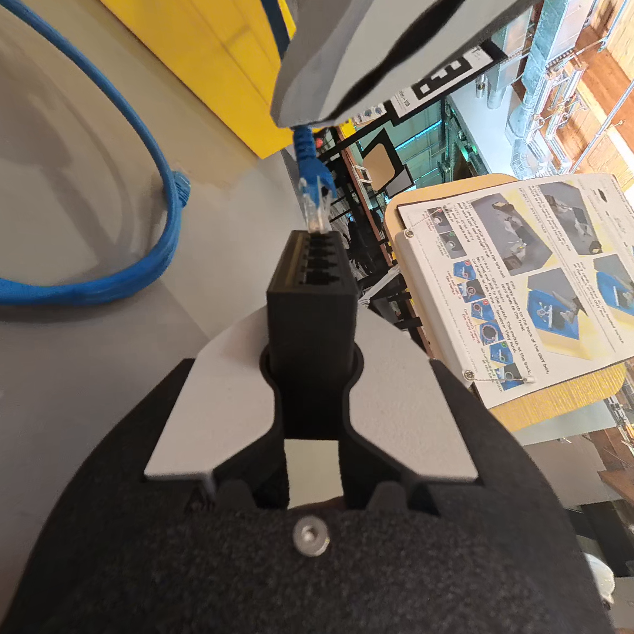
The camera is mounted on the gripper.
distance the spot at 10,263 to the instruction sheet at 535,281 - 50.1 cm
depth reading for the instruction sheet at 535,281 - 40.5 cm
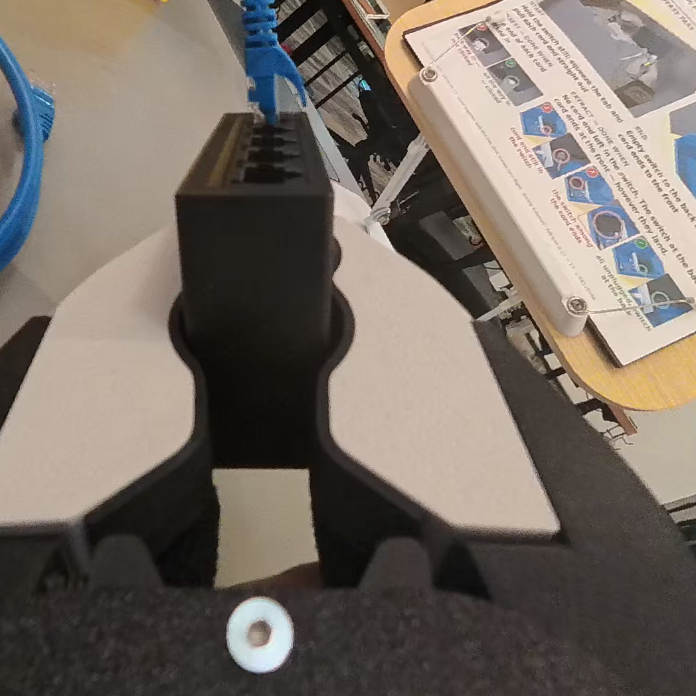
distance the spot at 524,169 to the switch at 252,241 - 35.3 cm
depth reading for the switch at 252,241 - 7.9 cm
